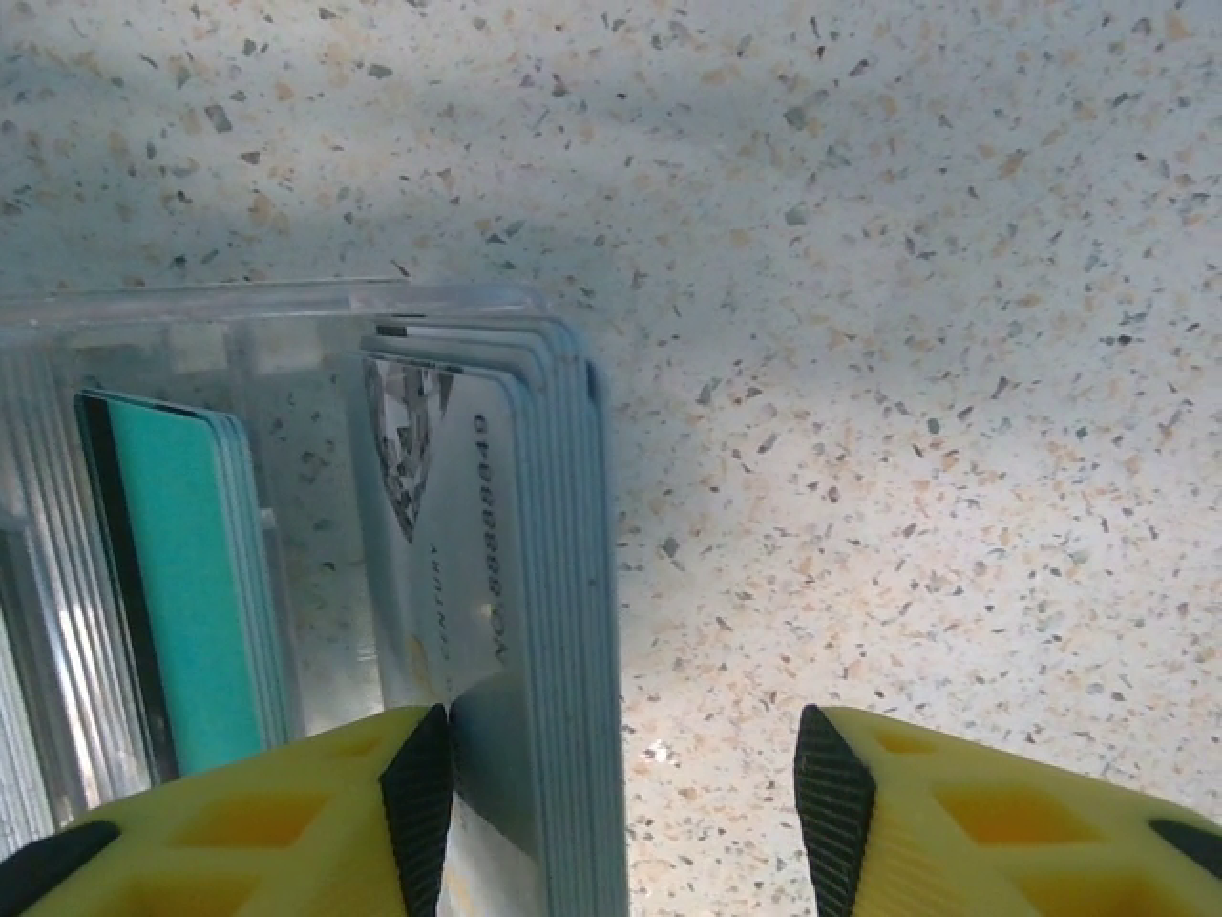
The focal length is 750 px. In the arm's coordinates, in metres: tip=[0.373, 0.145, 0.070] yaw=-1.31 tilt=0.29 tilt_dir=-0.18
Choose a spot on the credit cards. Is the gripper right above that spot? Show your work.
Credit cards: at (506, 612)
Where the gripper would land: (624, 744)
Error right in the image ≈ -0.013 m
Error up in the image ≈ 0.023 m
Image right, in the arm's axes = (cos(yaw), sin(yaw)) = (cos(-1.31), sin(-1.31)) = (0.258, -0.966)
Image up, in the arm's axes = (-sin(yaw), cos(yaw)) = (0.966, 0.258)
Move = error right * image right + error up * image up = -0.013 * (0.258, -0.966) + 0.023 * (0.966, 0.258) = (0.019, 0.018) m
Goal = tip + move = (0.373, 0.145) + (0.019, 0.018) = (0.392, 0.163) m
Length of the move = sqrt(0.019^2 + 0.018^2) = 0.026 m
Lined up (within 0.02 m)? 0.026 >= 0.02, so no
